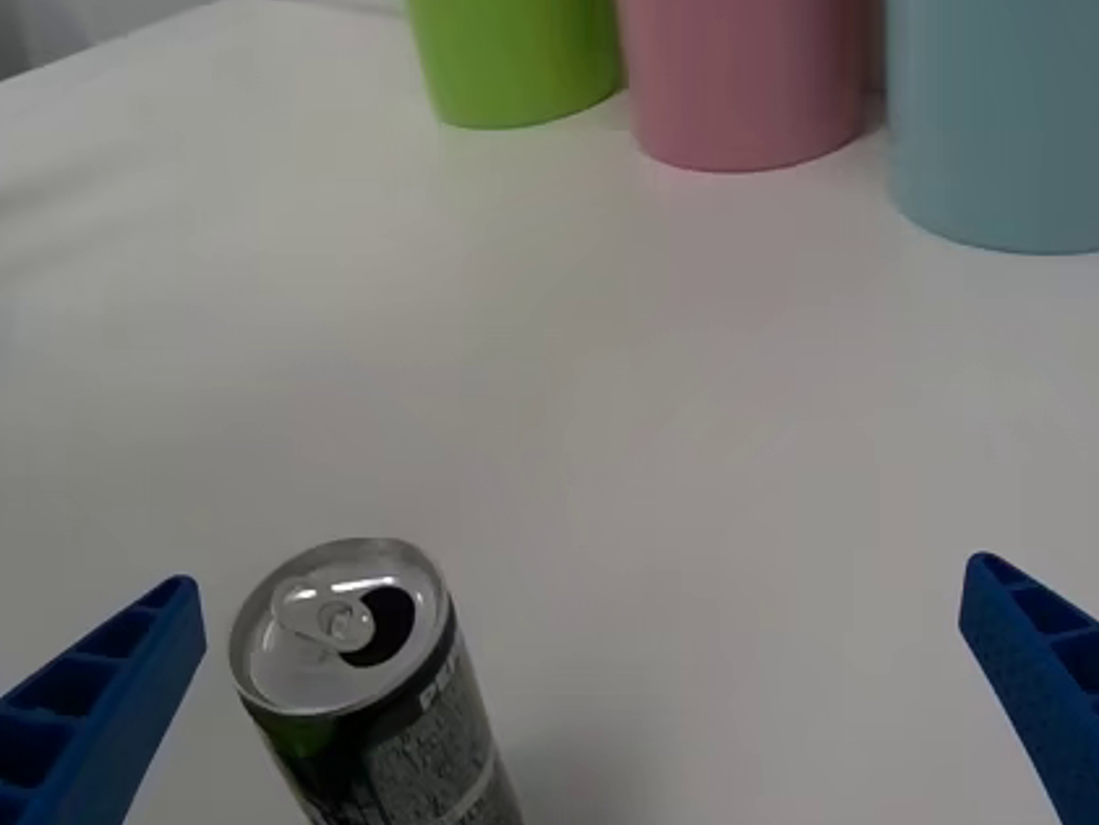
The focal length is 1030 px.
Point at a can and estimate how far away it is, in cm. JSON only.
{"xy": [382, 742], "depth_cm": 23.1}
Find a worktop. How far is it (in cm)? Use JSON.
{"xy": [617, 325], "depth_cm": 51.0}
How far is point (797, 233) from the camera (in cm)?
56.1
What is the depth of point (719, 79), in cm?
60.9
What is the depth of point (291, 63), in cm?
94.5
